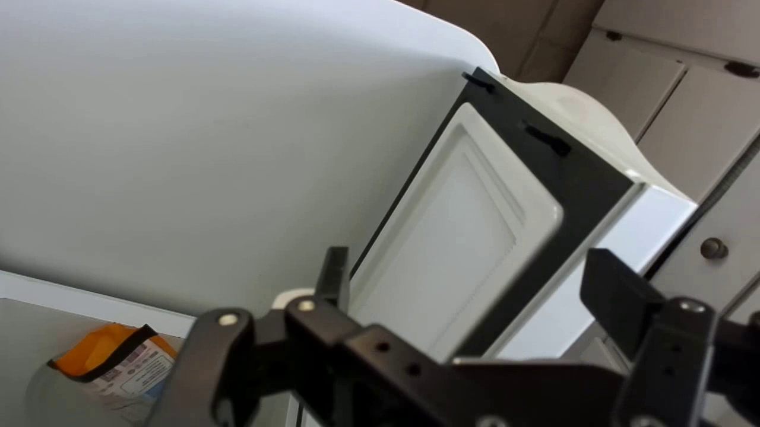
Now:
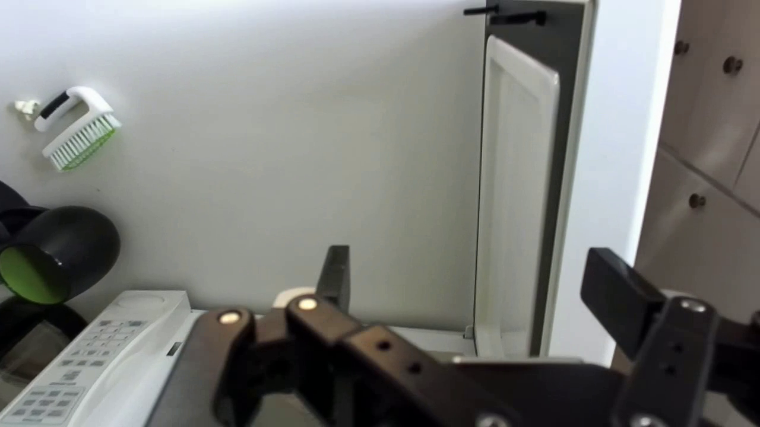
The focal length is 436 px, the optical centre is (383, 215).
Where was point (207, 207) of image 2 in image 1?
[27, 153]
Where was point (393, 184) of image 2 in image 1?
[258, 184]
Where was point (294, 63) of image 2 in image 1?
[173, 26]
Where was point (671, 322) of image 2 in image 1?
on the gripper
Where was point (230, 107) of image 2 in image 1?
[82, 49]
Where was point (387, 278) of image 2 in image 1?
[230, 276]
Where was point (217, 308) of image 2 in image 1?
[15, 270]
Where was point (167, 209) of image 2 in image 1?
out of view
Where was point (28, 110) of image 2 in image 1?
out of view
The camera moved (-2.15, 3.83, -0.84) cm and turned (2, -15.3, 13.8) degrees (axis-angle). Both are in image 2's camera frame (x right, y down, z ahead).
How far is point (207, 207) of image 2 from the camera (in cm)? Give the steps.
Match in image 1: (27, 153)
Lens distortion: small
Corrected for the turn = (27, 153) rotated by (-2, 15.3, -13.8) degrees = (187, 237)
Parallax in y = 237 - 207 = 30 px
Pixels from centre = 237 - 215 = 22 px
Depth = (focal length * move down - pixels from centre * move ahead) / parallax = (436 * 3.83 - 22 * (-0.84)) / 30 = (1669.88 - (-18.48)) / 30 = 1688.36 / 30 = 56.3 cm
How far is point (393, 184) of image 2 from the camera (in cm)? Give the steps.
Match in image 1: (258, 184)
Lens distortion: small
Corrected for the turn = (258, 184) rotated by (-2, 15.3, -13.8) degrees = (375, 216)
Parallax in y = 216 - 184 = 32 px
Pixels from centre = 216 - 215 = 1 px
Depth = (focal length * move down - pixels from centre * move ahead) / parallax = (436 * 3.83 - 1 * (-0.84)) / 32 = (1669.88 - (-0.84)) / 32 = 1670.72 / 32 = 52.2 cm
